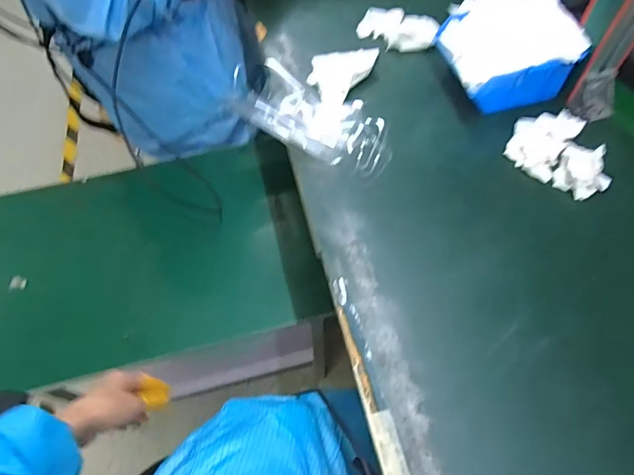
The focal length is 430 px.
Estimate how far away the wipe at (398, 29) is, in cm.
60.5
